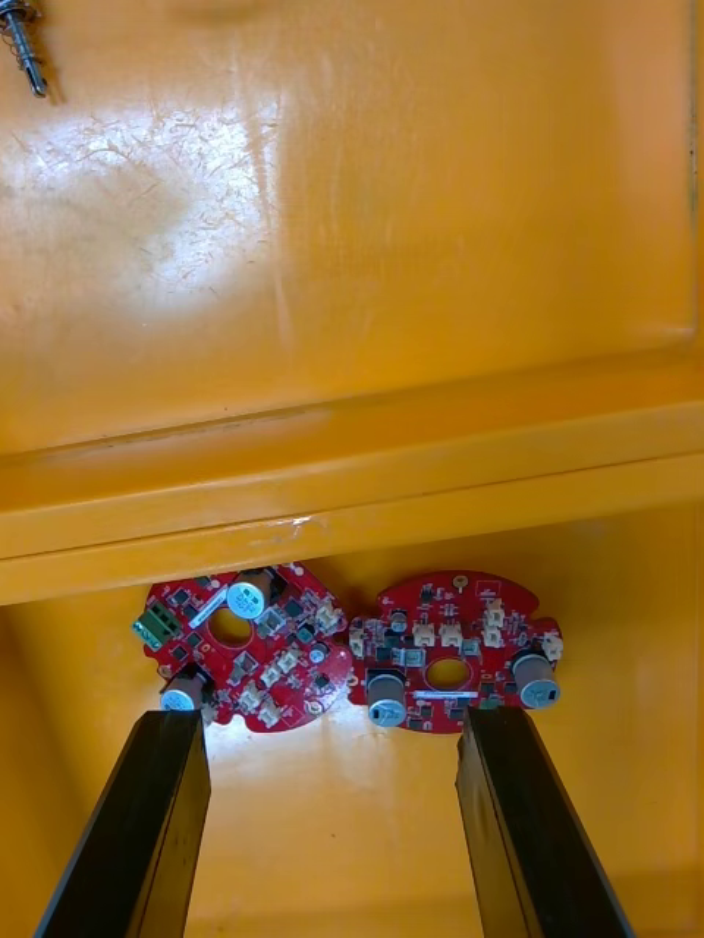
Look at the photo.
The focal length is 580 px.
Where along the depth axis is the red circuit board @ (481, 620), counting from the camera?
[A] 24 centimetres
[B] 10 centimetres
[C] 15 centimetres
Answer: A
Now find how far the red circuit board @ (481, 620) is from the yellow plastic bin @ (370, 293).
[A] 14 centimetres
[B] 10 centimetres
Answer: A
